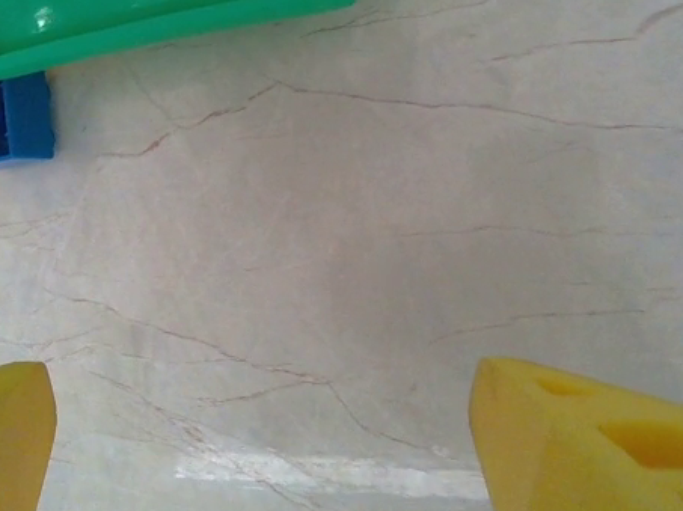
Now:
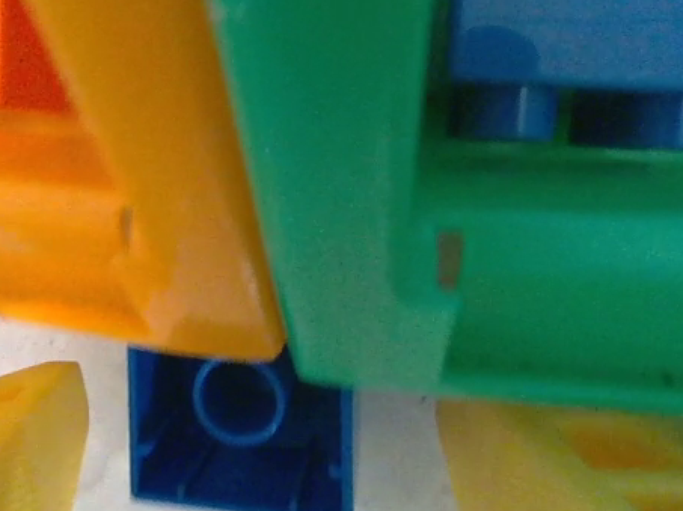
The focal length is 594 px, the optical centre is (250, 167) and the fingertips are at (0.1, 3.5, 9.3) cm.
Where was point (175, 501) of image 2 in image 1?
out of view
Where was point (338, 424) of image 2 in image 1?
[3, 110]
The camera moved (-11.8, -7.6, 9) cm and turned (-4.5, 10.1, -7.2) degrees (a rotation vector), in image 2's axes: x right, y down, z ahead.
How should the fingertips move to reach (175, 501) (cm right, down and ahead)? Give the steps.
In image 1: out of view, so can't triangulate
Estimated depth: about 8.4 cm
Right of the camera = (x - centre x) * depth / focal length = (175 - 250) * 8.4 / 594 = -1.1 cm
Down from the camera = (y - centre y) * depth / focal length = (501 - 167) * 8.4 / 594 = 4.7 cm
From the fingertips = (right, down, depth) - fingertips = (-1.1, 4.7, 8.4) - (0.1, 3.5, 9.3) = (-1.2, 1.2, -0.9) cm
Is that point where the fingertips would close? yes
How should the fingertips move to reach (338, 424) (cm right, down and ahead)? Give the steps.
In image 1: (3, 110)
Lens distortion: small
Corrected for the turn = (3, 110) rotated by (4.5, -10.1, 7.2) degrees = (-122, 13)
Shift in x = -122 - 338 = -460 px
Pixels from centre = -122 - 250 = -372 px
Depth = (focal length * move right - pixels from centre * move ahead) / shift = (594 * (-11.8) - (-372) * 9) / (-460) = (-7009.2 - (-3348)) / (-460) = -3661.2 / (-460) = 8.0 cm
Right of the camera = (x - centre x) * depth / focal length = (338 - 250) * 8.0 / 594 = 1.2 cm
Down from the camera = (y - centre y) * depth / focal length = (424 - 167) * 8.0 / 594 = 3.5 cm
From the fingertips = (right, down, depth) - fingertips = (1.2, 3.5, 8.0) - (0.1, 3.5, 9.3) = (1.1, 0.0, -1.3) cm
Is that point where the fingertips would close? yes
